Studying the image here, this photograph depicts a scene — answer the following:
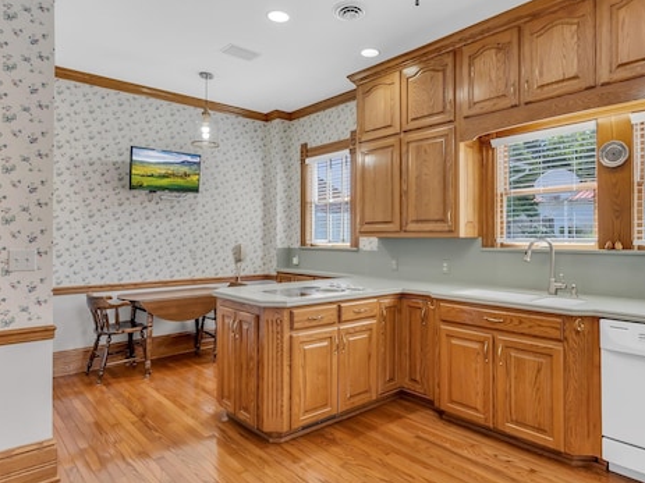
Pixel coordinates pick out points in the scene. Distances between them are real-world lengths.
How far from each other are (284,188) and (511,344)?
12.1ft

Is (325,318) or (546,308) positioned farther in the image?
(325,318)

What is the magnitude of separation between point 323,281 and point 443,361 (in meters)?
1.21

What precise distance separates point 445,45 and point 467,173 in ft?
3.31

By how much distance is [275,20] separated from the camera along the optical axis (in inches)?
124

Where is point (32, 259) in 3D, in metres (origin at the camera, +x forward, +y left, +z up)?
(2.46, 1.54, -0.09)

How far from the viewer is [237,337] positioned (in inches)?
118

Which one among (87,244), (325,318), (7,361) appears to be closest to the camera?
(7,361)

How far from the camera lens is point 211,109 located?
5263 millimetres

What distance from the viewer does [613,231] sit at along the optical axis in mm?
2724

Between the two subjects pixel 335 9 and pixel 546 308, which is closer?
pixel 546 308

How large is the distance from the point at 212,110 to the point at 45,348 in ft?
11.5

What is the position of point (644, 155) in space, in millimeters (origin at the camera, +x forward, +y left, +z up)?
(2621, -2054, 551)

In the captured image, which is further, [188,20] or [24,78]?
[188,20]

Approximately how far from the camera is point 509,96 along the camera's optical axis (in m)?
2.91

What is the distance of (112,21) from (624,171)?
3733 millimetres

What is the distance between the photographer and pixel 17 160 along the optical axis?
2421 millimetres

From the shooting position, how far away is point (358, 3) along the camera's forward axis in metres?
2.86

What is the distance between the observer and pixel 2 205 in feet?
7.82

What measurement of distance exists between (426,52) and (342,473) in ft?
10.1

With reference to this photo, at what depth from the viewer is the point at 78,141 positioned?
4.42 meters

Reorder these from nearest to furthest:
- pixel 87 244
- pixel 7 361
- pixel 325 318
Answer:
pixel 7 361
pixel 325 318
pixel 87 244

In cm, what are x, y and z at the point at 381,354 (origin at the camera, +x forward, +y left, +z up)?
(328, -45, -85)
